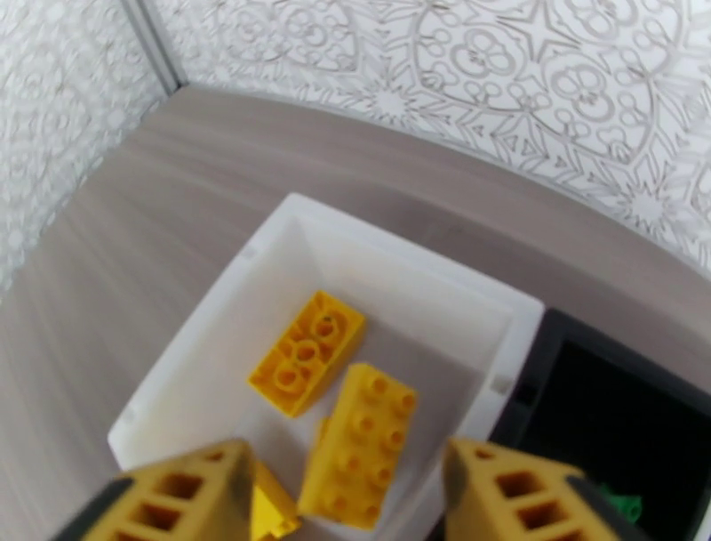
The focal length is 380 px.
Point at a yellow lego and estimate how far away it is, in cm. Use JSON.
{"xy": [294, 375], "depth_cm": 18.8}
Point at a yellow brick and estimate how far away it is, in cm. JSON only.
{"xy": [275, 519], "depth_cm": 13.7}
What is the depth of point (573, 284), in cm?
20.6
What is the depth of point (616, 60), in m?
0.154
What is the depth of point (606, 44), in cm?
15.0
